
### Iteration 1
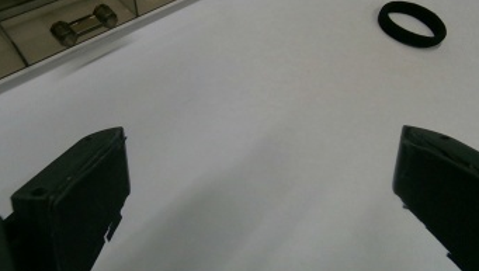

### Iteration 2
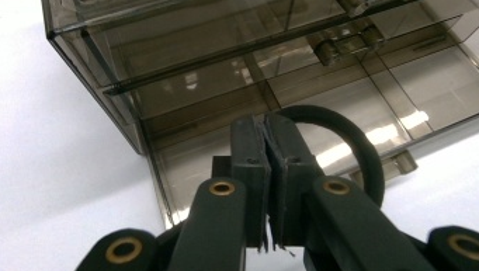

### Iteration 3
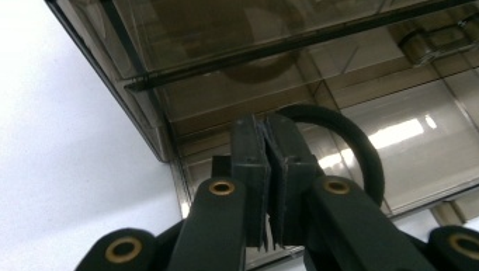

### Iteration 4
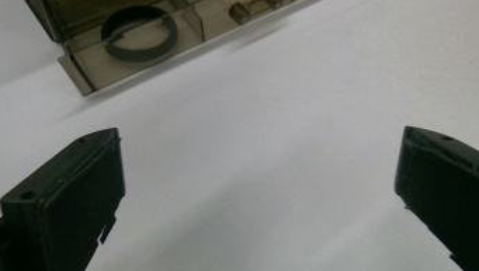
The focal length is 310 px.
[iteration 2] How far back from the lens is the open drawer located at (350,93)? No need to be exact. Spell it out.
Eight inches
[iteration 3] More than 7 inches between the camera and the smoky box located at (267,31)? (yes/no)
No
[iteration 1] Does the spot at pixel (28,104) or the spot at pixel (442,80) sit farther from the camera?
The spot at pixel (442,80)
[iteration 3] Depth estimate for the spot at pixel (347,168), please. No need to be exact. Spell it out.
Six inches
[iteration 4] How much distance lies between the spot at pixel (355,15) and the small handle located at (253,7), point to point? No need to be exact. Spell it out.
Three inches
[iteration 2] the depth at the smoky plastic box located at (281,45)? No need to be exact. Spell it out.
Five inches
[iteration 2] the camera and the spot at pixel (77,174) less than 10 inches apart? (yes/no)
Yes
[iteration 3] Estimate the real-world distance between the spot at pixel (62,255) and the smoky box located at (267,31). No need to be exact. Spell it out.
Five inches
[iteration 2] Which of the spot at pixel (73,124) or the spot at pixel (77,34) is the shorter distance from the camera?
The spot at pixel (77,34)
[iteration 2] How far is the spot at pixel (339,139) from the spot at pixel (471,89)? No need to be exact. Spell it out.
Four inches
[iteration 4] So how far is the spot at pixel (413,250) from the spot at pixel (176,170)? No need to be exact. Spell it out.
Four inches
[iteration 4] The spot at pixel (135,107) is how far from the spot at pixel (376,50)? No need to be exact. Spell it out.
Six inches
